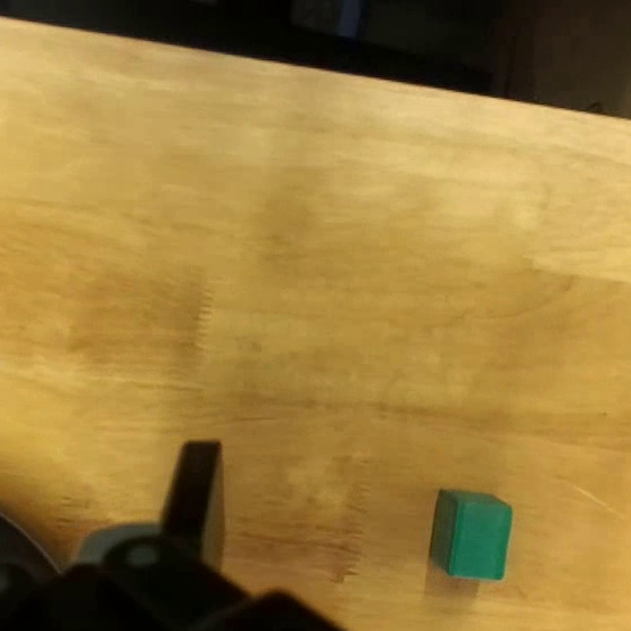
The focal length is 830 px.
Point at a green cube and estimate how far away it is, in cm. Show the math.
Position in the image: (474, 533)
Endpoints: (465, 578), (476, 493)
Size in pixels = √((476 - 465)² + (578 - 493)²) = 86 px
Actual size ≈ 3.7 cm
Depth = focal length · actual size / size in pixels = 830 · 3.7 / 86 = 35.7 cm
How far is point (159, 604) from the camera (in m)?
0.10
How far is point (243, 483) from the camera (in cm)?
38.3
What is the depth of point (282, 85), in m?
0.38
